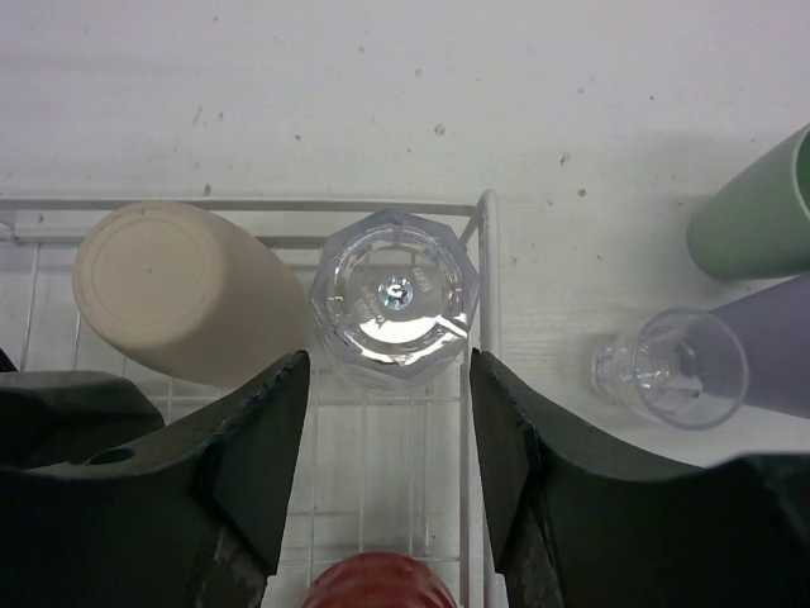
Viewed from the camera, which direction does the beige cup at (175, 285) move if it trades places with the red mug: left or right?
Right.
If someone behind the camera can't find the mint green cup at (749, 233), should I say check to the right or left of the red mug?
Right.
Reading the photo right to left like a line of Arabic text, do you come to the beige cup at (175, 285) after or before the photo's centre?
After.
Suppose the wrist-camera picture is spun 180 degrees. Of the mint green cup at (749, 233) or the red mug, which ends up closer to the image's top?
The red mug.
